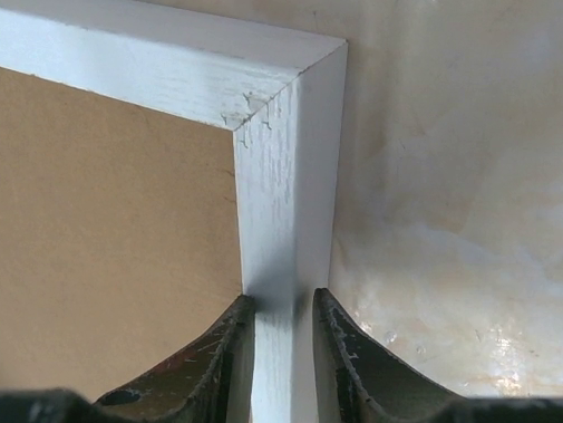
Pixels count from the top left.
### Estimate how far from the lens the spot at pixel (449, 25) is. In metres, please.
0.103 metres.

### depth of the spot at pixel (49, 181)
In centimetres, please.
20.3 centimetres.

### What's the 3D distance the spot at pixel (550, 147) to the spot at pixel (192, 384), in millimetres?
90 millimetres.

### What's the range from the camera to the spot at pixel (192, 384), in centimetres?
7.7 centimetres.

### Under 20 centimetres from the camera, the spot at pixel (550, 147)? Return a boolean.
True

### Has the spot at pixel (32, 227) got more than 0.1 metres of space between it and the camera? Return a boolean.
True

